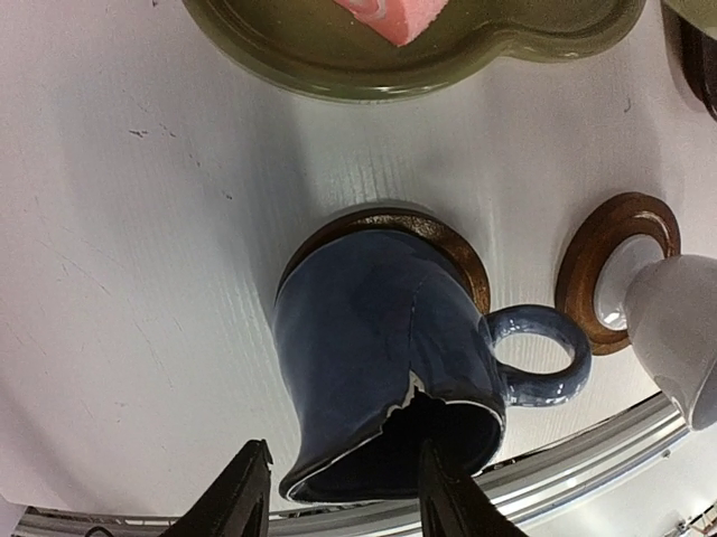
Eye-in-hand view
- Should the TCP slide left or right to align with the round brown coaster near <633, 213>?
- right
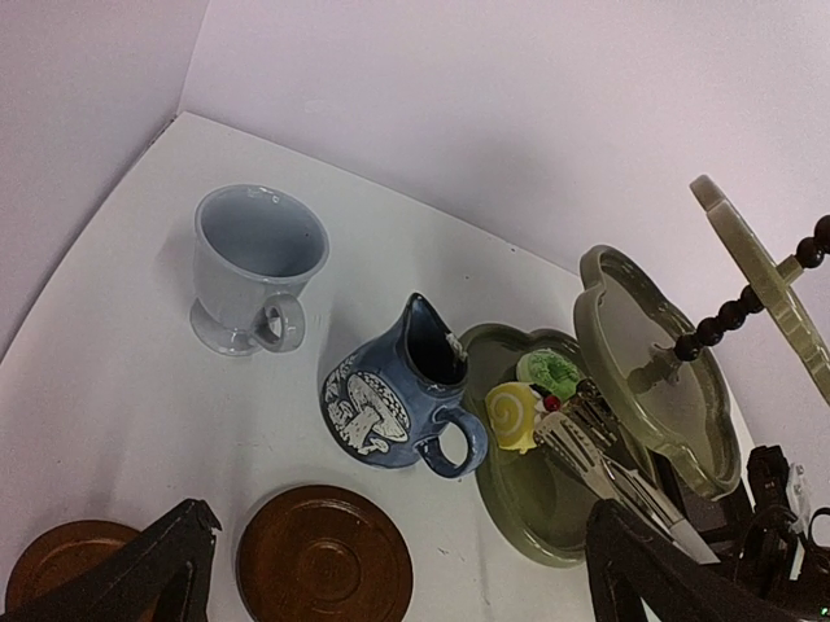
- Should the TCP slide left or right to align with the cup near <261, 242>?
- left
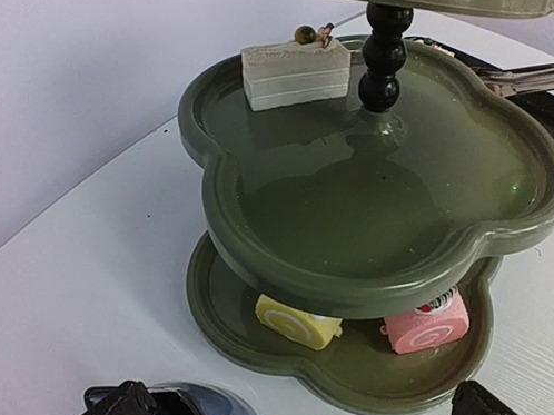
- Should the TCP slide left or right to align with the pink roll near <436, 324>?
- right
